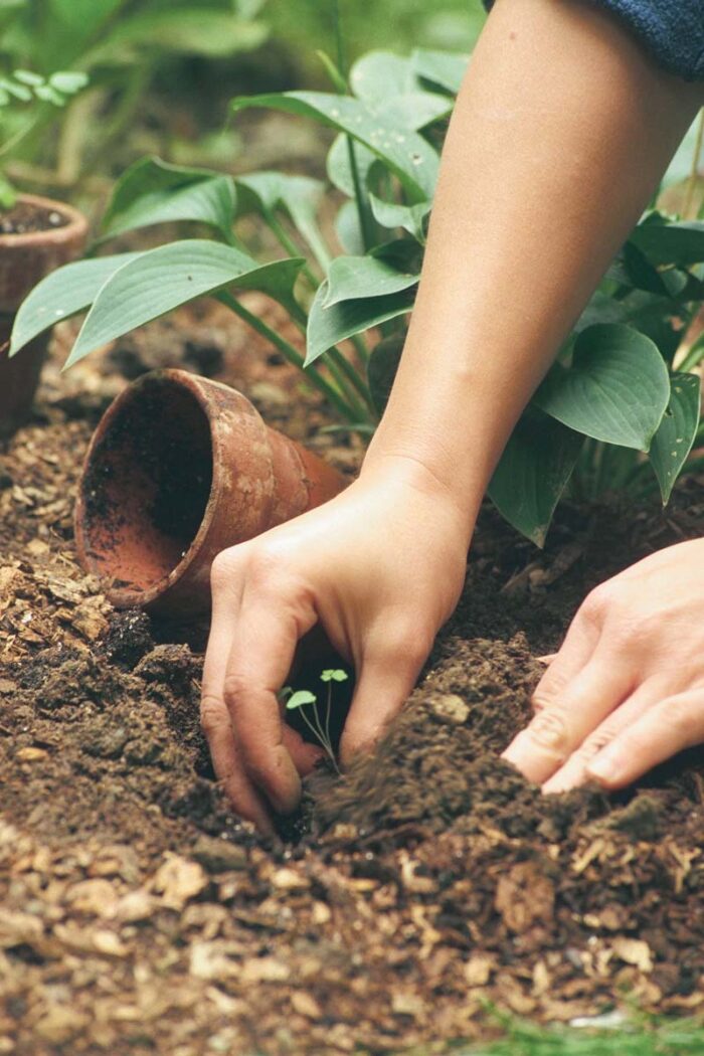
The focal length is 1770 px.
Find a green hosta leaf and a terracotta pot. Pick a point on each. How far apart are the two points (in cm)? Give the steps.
Green hosta leaf: at (176, 288), depth ~ 88.8 cm
Terracotta pot: at (184, 488), depth ~ 95.5 cm
Difference in the image plane ~ 9.9 cm
Depth difference = 95.5 - 88.8 = 6.7 cm
Straight-line distance = sqrt(difference in the image plane**2 + depth difference**2) = sqrt(9.9**2 + 6.7**2) = 12.0 cm
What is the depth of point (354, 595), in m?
0.758
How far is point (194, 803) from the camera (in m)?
0.755
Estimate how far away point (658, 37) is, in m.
0.776
